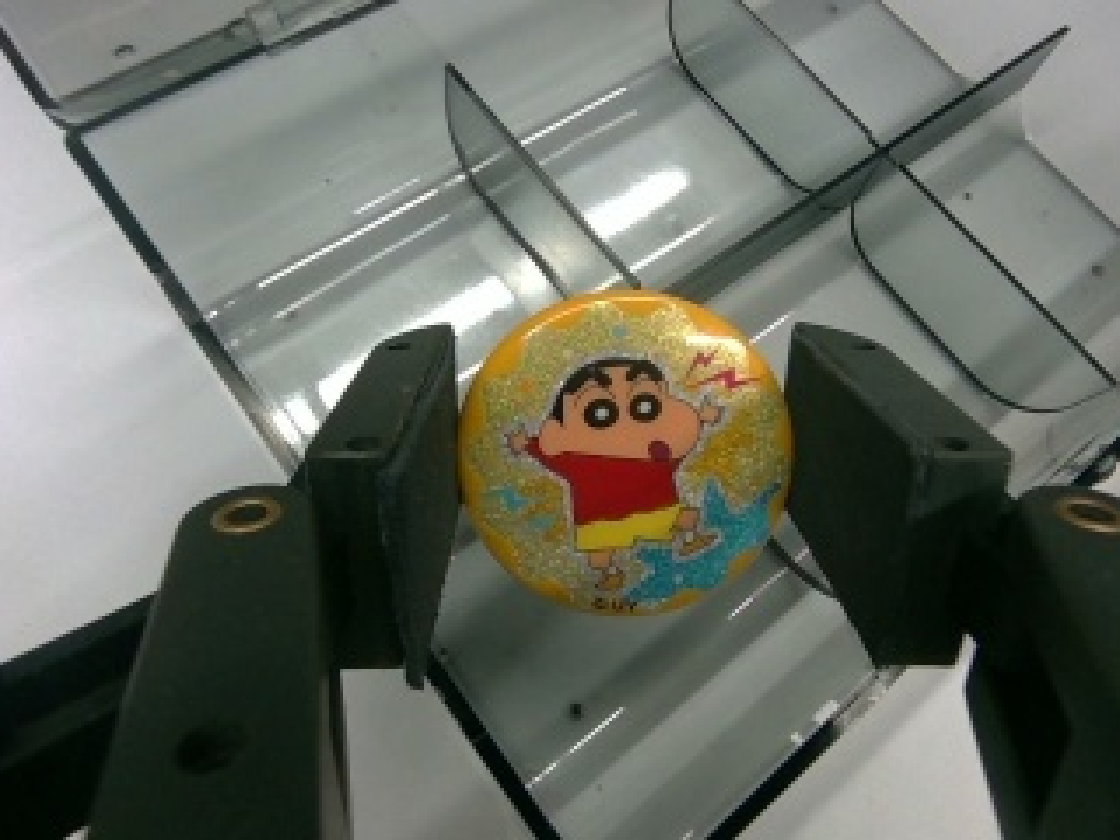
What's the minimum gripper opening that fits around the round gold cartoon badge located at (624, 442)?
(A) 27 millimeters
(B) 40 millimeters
B
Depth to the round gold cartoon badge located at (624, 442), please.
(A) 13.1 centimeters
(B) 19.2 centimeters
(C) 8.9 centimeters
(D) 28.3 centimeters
C
